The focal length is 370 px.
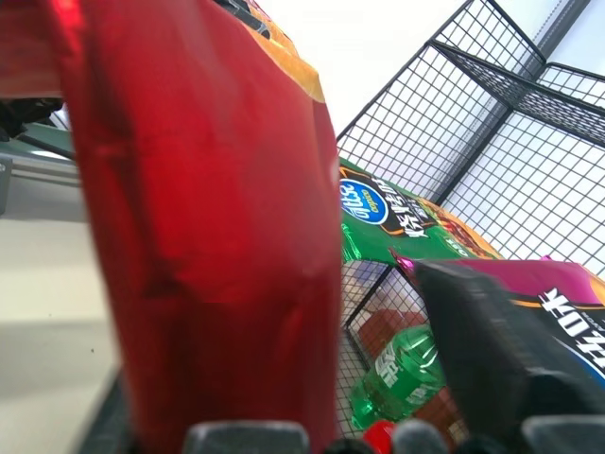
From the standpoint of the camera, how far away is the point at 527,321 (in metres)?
0.069

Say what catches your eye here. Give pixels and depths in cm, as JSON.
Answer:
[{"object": "bag", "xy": [209, 237], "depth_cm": 5.4}]

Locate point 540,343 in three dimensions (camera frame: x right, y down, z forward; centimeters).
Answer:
(4.3, 2.1, 6.6)

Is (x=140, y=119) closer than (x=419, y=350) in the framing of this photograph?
Yes

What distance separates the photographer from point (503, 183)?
0.705 m

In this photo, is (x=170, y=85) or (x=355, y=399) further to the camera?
(x=355, y=399)

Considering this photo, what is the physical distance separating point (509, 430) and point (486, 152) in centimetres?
78.3

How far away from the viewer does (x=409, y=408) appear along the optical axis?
1.214ft

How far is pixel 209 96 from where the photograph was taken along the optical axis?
0.056m

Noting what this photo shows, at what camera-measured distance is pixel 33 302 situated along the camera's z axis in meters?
0.320

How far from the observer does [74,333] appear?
315 millimetres

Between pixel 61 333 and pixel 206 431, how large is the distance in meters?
0.325

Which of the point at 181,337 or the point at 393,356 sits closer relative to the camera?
the point at 181,337

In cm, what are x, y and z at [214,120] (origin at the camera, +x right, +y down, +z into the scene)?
(-1.2, -1.6, 5.6)

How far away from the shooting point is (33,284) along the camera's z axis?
1.102ft

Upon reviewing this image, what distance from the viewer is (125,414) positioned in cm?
6.1

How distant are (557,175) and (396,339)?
49.1cm

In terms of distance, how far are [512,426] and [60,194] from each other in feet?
1.713
